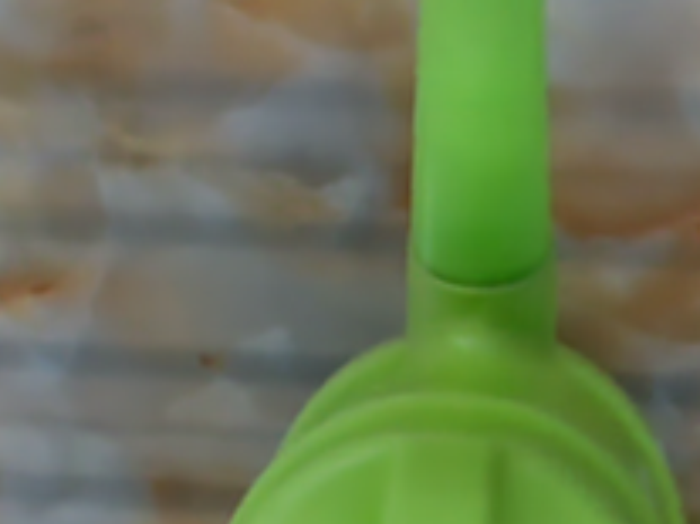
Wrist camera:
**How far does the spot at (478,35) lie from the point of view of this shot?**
Somewhere near 0.329 m.

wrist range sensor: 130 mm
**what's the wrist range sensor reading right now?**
the wrist range sensor reads 130 mm.

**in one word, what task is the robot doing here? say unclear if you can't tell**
unclear

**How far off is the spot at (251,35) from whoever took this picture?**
Close to 0.439 m.

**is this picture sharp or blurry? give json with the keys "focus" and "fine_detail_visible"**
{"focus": "blurry", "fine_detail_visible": false}

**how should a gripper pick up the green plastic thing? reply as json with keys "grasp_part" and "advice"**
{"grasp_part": "the straight narrow section", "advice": "close on it from both sides with gentle, even force"}

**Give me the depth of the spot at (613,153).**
The camera is 0.428 m from the spot at (613,153).

